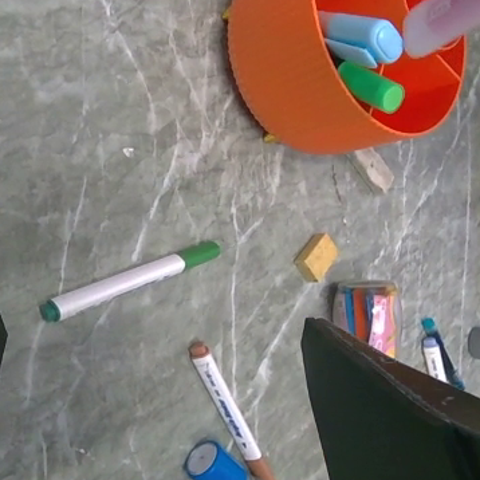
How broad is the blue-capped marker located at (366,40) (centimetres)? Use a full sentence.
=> The real width of the blue-capped marker located at (366,40) is roughly 2.2 cm.
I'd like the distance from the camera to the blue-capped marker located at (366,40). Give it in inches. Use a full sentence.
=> Relative to the camera, the blue-capped marker located at (366,40) sits at a depth of 9.9 in.
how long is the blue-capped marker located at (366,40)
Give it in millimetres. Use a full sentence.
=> Based on the photo, the length of the blue-capped marker located at (366,40) is estimated at 42 mm.
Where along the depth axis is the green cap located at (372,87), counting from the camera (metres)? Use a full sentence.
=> The camera is separated from the green cap located at (372,87) by 0.279 m.
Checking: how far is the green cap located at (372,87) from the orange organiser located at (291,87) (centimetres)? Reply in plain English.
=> Straight-line distance, the green cap located at (372,87) to the orange organiser located at (291,87): 4.9 cm.
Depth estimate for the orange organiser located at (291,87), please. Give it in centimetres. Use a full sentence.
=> Along the camera's viewing axis, the orange organiser located at (291,87) is 31.0 cm out.
